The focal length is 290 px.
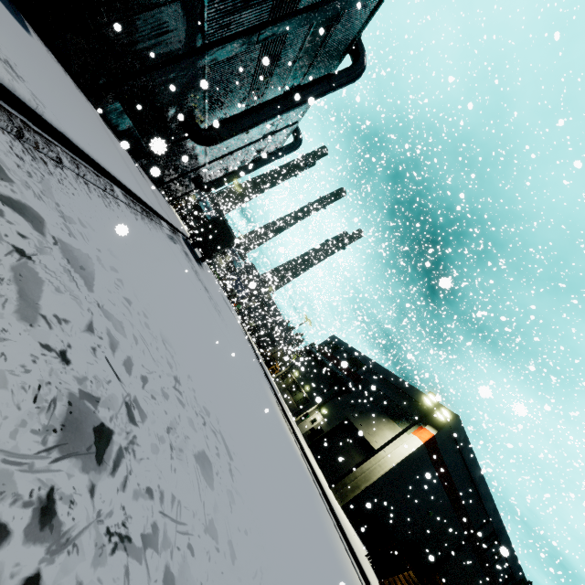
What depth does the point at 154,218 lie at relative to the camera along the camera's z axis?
11922 millimetres

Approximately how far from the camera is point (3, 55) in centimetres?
354

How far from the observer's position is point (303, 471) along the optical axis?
13.2m

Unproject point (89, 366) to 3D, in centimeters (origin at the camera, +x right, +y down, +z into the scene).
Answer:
(-153, 55, 220)

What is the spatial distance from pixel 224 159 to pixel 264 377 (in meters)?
20.9

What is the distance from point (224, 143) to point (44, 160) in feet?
76.9

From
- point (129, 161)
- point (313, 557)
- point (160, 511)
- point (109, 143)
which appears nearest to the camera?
point (160, 511)

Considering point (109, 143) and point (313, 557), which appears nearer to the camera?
point (313, 557)

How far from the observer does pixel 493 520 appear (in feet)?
80.7

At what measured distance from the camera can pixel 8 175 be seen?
265cm

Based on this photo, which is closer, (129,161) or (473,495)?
(129,161)

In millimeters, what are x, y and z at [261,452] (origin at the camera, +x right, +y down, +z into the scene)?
(-683, 3578, 6523)

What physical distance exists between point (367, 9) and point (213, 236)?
17817 mm

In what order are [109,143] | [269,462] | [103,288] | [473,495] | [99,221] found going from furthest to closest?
[473,495] → [109,143] → [269,462] → [99,221] → [103,288]

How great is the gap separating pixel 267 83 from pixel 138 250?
16.7 metres

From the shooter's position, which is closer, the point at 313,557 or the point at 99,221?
the point at 99,221

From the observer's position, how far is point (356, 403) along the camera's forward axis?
1130 inches

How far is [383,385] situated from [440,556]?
13642 mm

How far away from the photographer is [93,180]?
540cm

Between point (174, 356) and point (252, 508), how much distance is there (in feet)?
7.54

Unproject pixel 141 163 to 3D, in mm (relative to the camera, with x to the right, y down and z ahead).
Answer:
(-9843, -8415, 19031)

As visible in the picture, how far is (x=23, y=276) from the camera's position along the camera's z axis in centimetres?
205

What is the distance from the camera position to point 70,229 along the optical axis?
3.29 m
